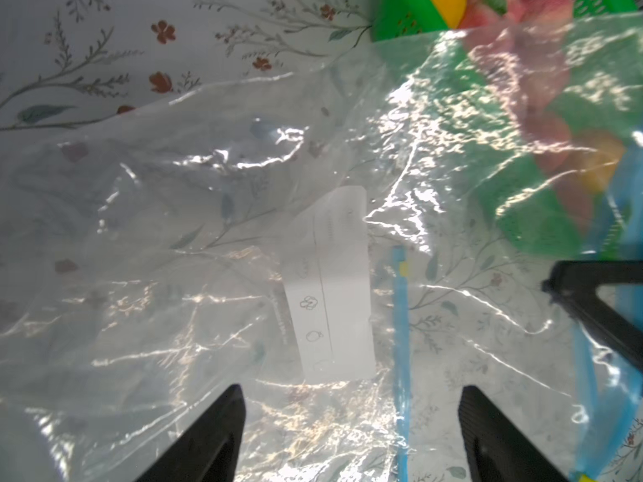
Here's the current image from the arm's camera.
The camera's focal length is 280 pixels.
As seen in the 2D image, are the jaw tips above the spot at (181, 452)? Yes
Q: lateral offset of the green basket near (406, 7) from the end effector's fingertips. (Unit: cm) Right by 3.9 cm
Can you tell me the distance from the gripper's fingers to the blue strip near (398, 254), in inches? 7.5 in
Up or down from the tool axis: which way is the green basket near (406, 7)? Up
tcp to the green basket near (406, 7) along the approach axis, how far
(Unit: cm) 20.2 cm
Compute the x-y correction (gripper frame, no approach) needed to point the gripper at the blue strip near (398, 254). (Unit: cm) Right by 4.3 cm, down by 4.9 cm
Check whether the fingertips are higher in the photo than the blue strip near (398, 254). No
